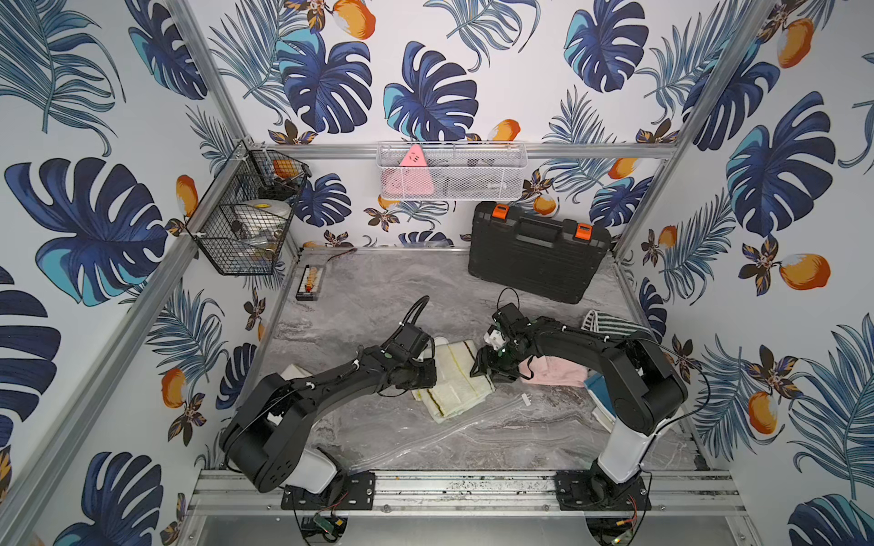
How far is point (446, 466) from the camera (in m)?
0.797
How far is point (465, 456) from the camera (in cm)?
81.0
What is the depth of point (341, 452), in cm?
81.1
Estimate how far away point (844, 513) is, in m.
0.552
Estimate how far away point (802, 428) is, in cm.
61.9
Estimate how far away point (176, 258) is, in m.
0.671
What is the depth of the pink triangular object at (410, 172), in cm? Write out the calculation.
True span: about 13.1 cm
Opposite edges: (410, 146), (410, 197)
Span in pixels = 197 - 146 = 51 px
Focal length: about 340 px
Distance from the camera = focal length * true span / span in pixels = 340 * 13.1 / 51 = 87.3 cm
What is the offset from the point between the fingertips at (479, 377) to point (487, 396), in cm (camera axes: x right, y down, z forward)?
1.7, 4.0, -3.4
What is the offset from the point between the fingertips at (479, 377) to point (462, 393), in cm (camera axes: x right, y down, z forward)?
-4.8, 2.9, -4.5
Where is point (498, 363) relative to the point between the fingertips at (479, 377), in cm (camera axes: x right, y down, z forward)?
3.6, -5.8, -8.6
